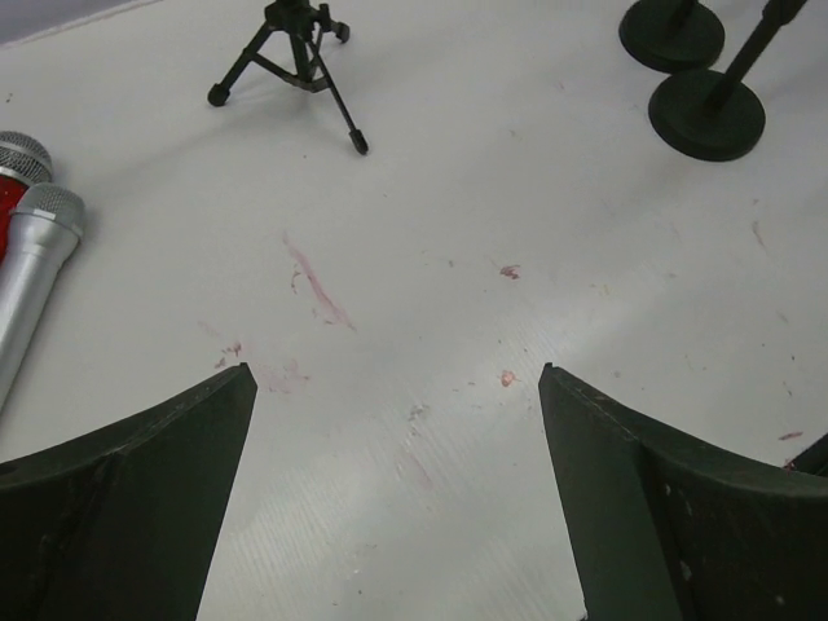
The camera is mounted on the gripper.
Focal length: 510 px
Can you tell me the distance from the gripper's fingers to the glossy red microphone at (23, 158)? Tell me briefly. Around 43.2 centimetres to the glossy red microphone at (23, 158).
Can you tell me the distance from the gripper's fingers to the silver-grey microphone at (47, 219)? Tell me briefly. Around 37.5 centimetres to the silver-grey microphone at (47, 219).
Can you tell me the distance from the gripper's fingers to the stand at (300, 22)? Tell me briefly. Around 38.2 centimetres to the stand at (300, 22).
